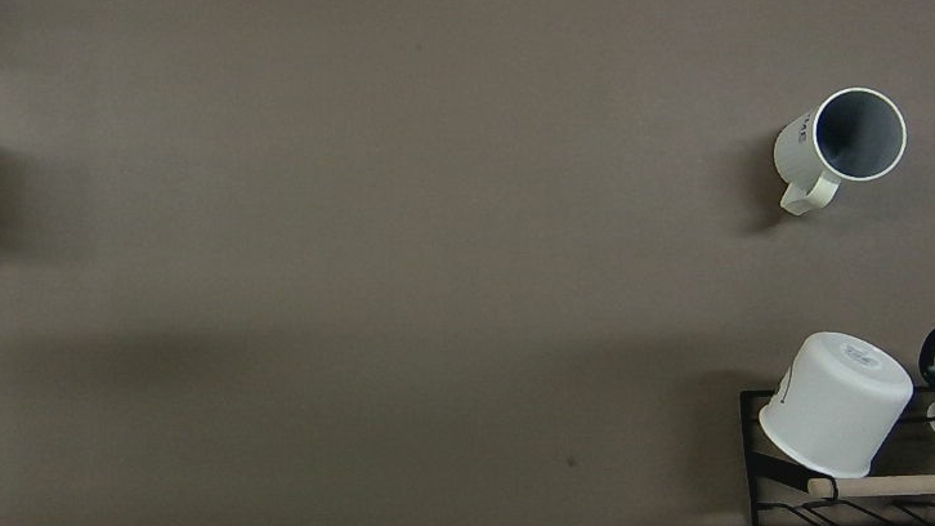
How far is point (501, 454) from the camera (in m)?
0.836
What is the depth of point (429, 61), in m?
0.878
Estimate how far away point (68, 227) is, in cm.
85.7
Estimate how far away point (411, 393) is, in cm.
84.3
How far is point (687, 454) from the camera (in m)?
0.839
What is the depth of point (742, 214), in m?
0.855
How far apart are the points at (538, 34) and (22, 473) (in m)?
0.652
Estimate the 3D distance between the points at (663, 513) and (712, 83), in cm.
41.9
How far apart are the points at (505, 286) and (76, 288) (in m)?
0.413
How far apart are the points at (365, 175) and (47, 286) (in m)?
0.323
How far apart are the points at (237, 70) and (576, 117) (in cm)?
33.9
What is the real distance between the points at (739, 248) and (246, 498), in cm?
52.9
